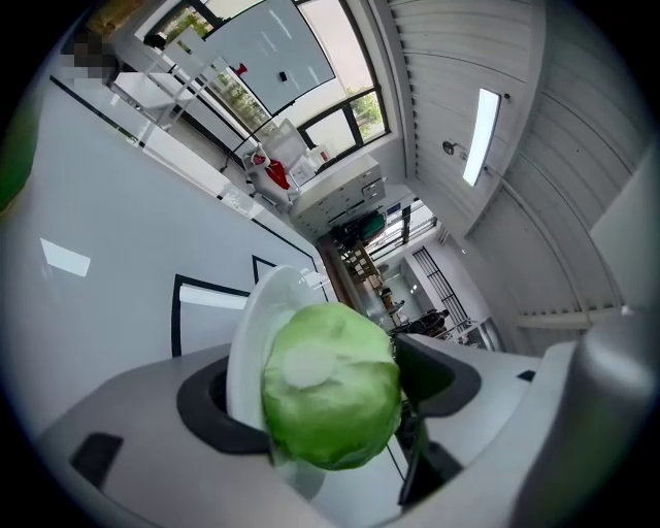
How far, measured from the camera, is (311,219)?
2.83m

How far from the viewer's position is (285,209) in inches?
104.23

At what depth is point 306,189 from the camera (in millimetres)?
2759

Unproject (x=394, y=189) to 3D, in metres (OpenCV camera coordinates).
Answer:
(1.565, -1.873, 3.540)

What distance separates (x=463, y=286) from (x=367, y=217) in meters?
4.93

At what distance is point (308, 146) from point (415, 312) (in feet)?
20.46

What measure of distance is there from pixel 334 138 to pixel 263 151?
6.481 feet

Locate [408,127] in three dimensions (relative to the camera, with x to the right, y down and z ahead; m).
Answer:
(1.380, -2.457, 2.089)

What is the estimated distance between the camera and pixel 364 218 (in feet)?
10.94

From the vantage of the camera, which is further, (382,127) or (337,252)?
(337,252)

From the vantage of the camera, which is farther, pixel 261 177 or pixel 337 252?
pixel 337 252

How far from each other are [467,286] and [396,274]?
2.89m

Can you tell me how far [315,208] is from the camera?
266.6 centimetres

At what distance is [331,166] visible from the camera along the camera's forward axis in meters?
2.72

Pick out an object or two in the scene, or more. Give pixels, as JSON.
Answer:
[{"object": "round green cabbage", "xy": [330, 388]}, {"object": "white plate", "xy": [251, 328]}]

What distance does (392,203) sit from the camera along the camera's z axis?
13.152 feet

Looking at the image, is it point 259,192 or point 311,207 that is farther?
point 311,207

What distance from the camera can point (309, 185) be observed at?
2.77 meters
